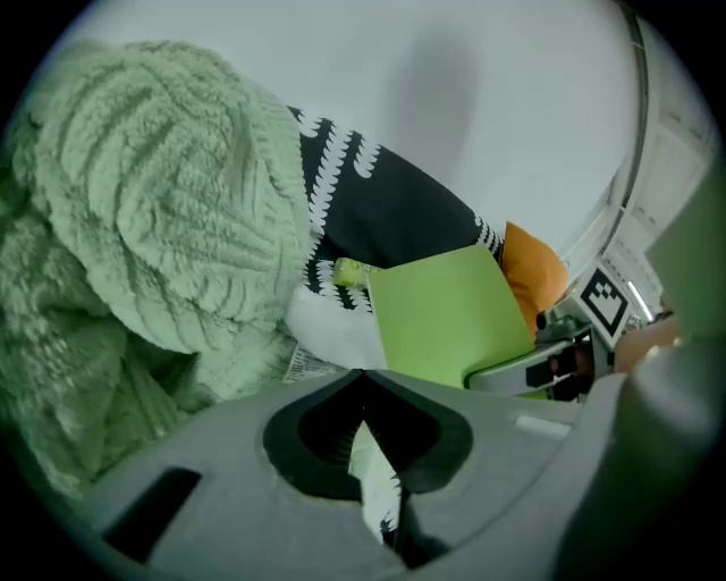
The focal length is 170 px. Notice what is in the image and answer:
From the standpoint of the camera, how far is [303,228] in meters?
0.23

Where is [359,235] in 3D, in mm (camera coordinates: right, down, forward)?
(-12, -119, 381)

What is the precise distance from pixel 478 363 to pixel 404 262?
37.8 cm

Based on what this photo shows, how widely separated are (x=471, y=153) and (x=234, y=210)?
1.955 feet

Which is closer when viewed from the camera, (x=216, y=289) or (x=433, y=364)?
(x=216, y=289)

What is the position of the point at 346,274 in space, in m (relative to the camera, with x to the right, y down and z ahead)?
(-0.037, -0.028, 0.353)

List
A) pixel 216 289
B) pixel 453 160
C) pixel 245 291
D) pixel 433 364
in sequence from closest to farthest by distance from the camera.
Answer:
pixel 216 289 < pixel 245 291 < pixel 433 364 < pixel 453 160

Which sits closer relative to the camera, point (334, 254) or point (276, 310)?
point (276, 310)

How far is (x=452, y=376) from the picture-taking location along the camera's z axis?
0.13 metres

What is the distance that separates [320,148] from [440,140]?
1.024ft

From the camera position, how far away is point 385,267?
45.8 centimetres

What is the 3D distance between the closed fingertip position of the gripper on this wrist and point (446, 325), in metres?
0.08

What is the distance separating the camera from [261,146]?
13.9 cm

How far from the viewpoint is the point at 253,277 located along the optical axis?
0.384 ft

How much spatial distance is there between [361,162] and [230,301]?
33.8 cm

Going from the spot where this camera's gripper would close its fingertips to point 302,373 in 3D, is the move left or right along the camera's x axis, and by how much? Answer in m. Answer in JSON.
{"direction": "left", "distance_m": 0.084}

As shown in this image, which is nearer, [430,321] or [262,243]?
[262,243]

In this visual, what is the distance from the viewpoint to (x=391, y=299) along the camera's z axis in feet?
0.54

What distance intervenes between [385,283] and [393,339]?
57mm

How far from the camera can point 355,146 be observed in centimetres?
27.9

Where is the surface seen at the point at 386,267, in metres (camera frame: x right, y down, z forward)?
(0.060, -0.056, 0.460)

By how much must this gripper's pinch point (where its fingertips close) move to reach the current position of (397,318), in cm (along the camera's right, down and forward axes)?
(2.3, -2.5, 4.6)

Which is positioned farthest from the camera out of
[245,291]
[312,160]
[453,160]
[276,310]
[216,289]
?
[453,160]

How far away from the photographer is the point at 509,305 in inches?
5.50

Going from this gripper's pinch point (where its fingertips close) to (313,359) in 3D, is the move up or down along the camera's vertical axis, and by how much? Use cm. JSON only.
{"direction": "down", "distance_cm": 4.3}

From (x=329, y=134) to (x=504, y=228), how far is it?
81.9cm

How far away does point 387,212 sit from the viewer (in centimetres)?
37.7
